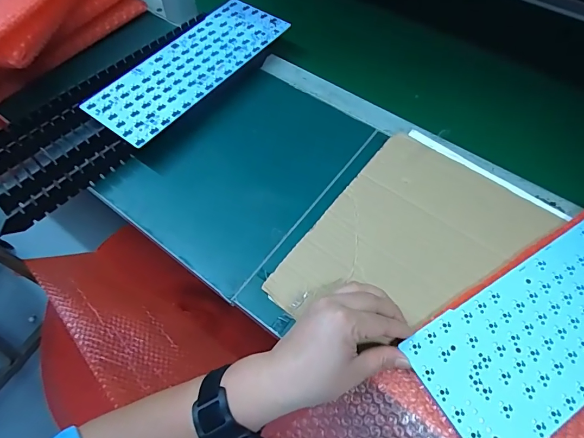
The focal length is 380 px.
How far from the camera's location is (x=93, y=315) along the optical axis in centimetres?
74.8

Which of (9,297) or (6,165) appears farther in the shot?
(9,297)

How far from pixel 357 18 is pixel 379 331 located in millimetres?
514

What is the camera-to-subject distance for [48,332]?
3.030 ft

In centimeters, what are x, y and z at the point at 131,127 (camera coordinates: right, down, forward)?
(-20.6, -11.9, 48.5)

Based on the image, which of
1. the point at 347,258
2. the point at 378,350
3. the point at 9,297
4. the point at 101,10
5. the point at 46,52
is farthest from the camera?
the point at 9,297

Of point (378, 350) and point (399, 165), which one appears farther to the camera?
point (399, 165)

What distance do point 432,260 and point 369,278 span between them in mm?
76

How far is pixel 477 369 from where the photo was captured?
352 mm

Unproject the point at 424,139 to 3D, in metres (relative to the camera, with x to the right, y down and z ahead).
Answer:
(0.178, -0.107, 0.506)

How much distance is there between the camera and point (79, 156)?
0.48m

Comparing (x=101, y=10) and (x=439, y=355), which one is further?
(x=101, y=10)

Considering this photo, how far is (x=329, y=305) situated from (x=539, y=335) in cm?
21.0

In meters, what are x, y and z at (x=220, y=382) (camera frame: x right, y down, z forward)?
(-0.062, 0.143, 0.339)

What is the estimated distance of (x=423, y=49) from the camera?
0.64m

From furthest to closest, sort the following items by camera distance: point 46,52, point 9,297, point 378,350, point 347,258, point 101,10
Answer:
point 9,297, point 101,10, point 46,52, point 347,258, point 378,350

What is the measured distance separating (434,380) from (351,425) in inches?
3.36

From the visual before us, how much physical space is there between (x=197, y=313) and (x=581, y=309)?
76.2 centimetres

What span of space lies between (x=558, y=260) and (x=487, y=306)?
0.331 ft

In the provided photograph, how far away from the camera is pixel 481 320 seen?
37.4cm

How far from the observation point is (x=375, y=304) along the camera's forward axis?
35.9 cm

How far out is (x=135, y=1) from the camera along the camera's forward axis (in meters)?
0.65

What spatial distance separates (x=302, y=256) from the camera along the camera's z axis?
423 millimetres
